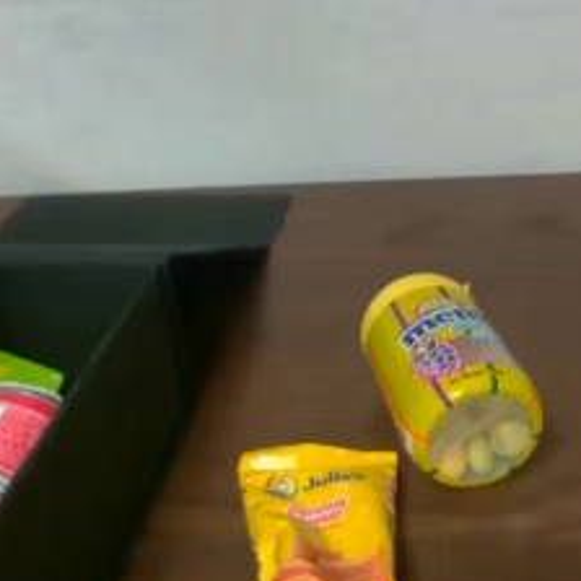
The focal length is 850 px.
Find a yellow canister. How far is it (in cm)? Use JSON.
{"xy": [460, 390], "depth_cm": 31.2}
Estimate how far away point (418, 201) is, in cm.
58.3
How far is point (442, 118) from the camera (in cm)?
59.4
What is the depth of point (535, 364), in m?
0.413
